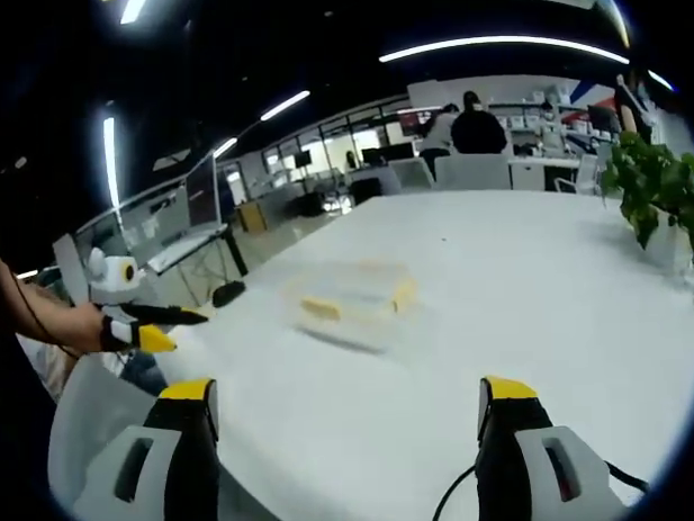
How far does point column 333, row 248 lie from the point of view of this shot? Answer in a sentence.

In camera coordinates, point column 333, row 248 has a depth of 0.68m.

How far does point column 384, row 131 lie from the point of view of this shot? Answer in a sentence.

In camera coordinates, point column 384, row 131 has a depth of 5.19m.

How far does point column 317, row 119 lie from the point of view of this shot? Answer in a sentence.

In camera coordinates, point column 317, row 119 has a depth of 5.14m.

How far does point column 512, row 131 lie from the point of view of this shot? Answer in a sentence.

In camera coordinates, point column 512, row 131 has a depth of 3.59m.

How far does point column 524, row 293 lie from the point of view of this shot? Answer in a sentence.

In camera coordinates, point column 524, row 293 has a depth of 0.30m.

